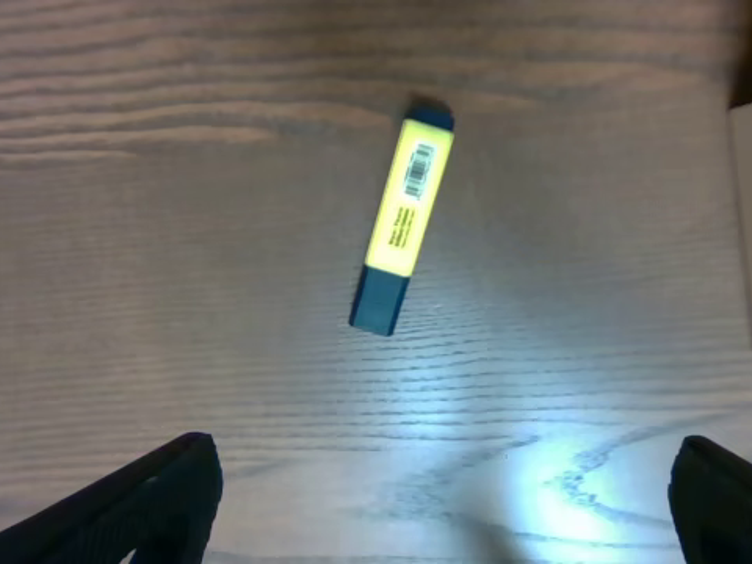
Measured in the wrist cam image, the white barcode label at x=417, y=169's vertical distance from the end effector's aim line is 12 mm up.
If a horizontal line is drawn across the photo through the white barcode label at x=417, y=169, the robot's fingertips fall below it.
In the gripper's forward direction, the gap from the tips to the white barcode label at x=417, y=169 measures 177 mm.
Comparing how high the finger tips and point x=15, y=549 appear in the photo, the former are higher.
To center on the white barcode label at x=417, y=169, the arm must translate left.
